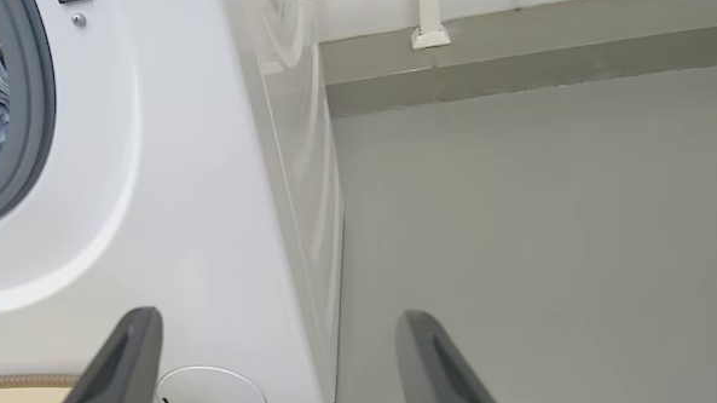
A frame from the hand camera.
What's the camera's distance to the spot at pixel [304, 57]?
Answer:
0.604 meters
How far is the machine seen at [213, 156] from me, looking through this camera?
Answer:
0.377 meters
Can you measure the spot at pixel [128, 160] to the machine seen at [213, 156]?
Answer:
0.062 meters
